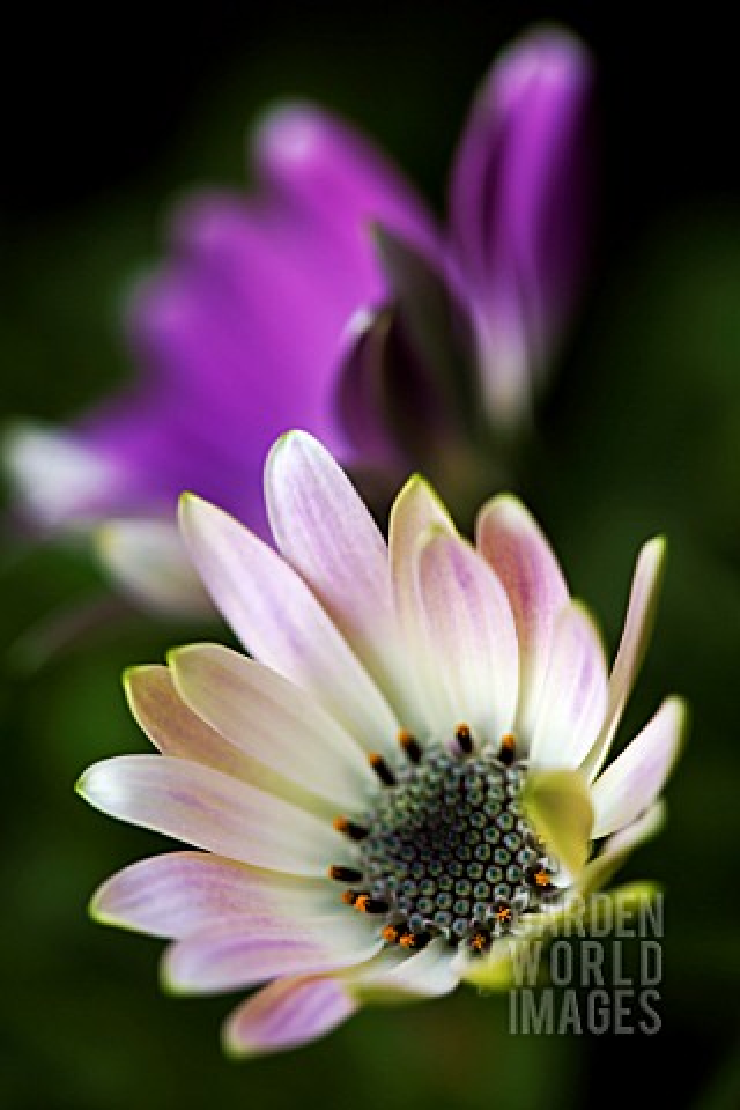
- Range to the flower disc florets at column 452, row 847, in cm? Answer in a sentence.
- It's roughly 18.1 cm from the lens.
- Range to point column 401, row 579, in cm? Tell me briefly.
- 16.8 cm, roughly.
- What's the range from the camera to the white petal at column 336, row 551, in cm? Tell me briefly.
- Approximately 17.0 cm.
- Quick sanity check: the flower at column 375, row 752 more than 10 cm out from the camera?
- Yes
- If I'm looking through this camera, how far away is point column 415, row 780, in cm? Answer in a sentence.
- It's 18.5 cm away.
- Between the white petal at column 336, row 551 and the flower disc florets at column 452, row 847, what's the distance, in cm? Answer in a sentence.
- They're about 2.4 cm apart.
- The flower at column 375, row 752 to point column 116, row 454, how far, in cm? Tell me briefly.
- Somewhere around 5.9 cm.
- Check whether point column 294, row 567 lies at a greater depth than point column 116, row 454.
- No
